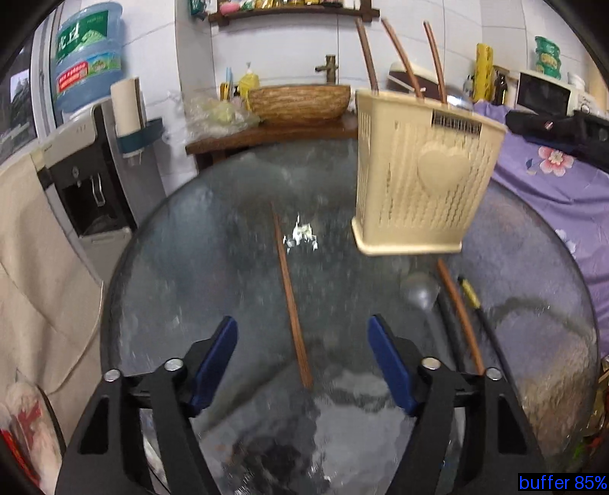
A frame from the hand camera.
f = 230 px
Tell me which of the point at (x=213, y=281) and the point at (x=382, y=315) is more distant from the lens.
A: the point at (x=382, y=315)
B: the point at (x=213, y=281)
B: the point at (x=213, y=281)
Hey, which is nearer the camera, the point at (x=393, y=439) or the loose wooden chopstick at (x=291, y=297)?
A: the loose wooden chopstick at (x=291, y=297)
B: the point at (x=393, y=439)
B: the point at (x=393, y=439)
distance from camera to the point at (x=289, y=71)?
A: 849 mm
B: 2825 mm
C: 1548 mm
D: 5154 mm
A: 849 mm
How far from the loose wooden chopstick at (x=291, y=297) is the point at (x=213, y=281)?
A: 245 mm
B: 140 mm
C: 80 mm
C: 80 mm
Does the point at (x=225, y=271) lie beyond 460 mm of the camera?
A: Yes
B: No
B: No
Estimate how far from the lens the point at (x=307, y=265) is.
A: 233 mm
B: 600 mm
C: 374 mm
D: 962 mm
A: 233 mm
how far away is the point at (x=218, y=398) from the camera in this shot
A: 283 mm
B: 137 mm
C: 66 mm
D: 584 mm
B: 137 mm
